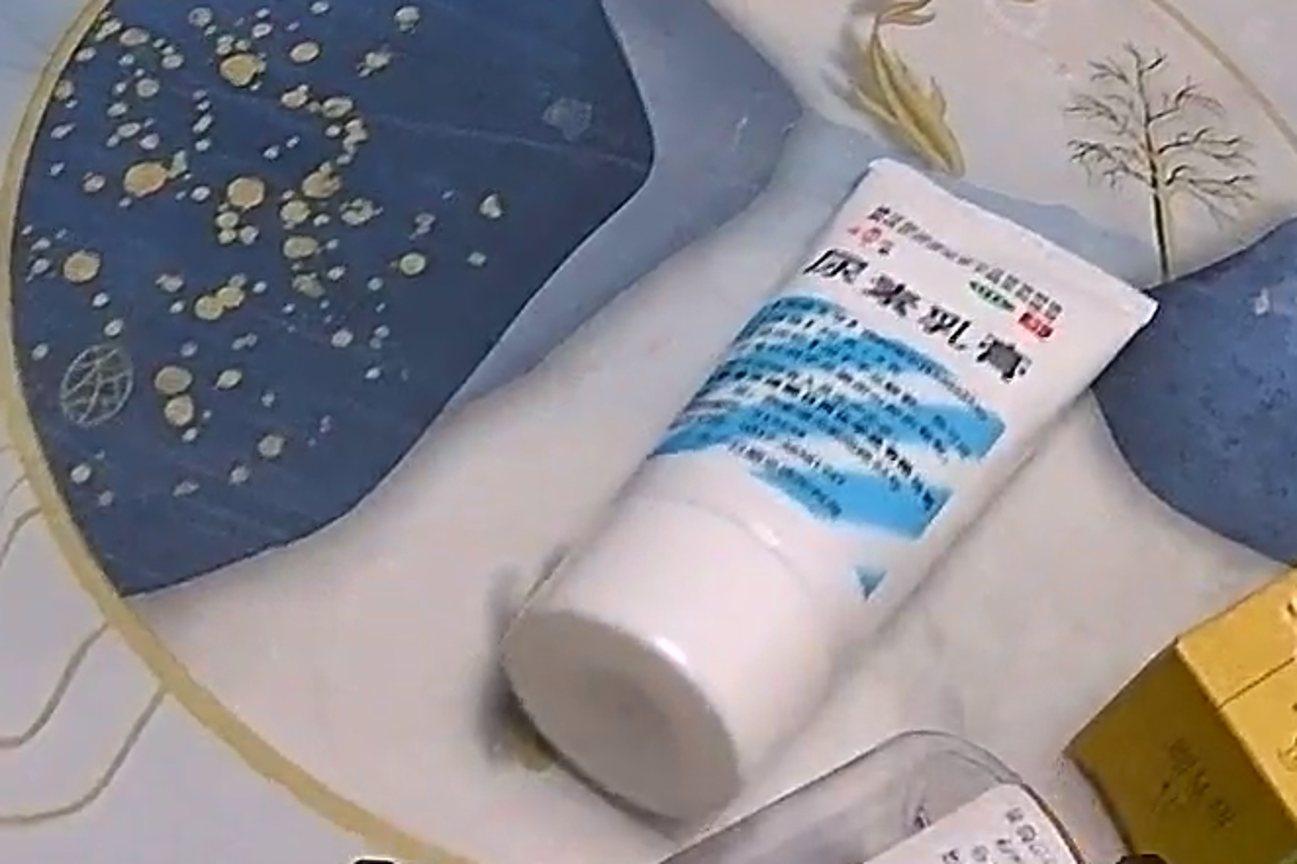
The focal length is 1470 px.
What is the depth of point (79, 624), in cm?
17.6
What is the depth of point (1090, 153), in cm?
27.3
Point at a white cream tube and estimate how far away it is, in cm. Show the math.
Position in the image: (874, 404)
Opposite edges: (696, 392), (919, 581)
Size in pixels = sqrt((919 - 696)^2 + (581 - 392)^2) = 292 px
Actual size ≈ 3.7 cm
Depth = focal length * actual size / size in pixels = 1470 * 3.7 / 292 = 18.6 cm
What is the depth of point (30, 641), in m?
0.173
